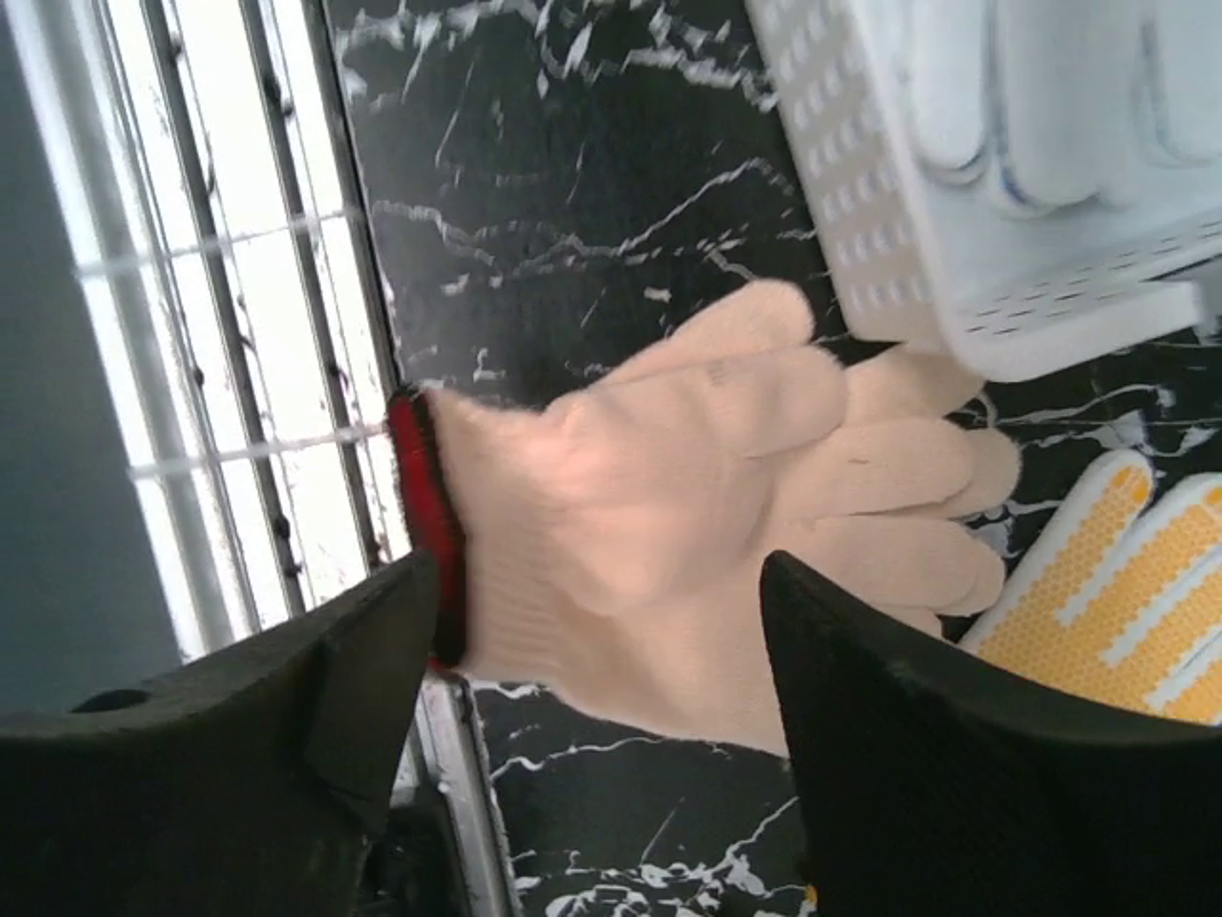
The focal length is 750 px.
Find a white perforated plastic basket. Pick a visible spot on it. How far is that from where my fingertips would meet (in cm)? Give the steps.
Where the fingertips would meet: at (599, 565), depth ≈ 14.9 cm
White perforated plastic basket: at (927, 281), depth ≈ 17.8 cm
Forward = object depth - fingertip depth = 17.8 - 14.9 = 2.9 cm
Right of the fingertips ≈ 7.8 cm
Down from the fingertips ≈ -6.4 cm
Straight-line distance = √(forward² + right² + down²) = √(2.9² + 7.8² + (-6.4)²) = 10.5 cm
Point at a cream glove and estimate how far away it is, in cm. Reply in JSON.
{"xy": [621, 514], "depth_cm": 21.9}
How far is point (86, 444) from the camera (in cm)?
24.9
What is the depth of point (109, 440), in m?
0.249
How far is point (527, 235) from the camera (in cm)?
25.1
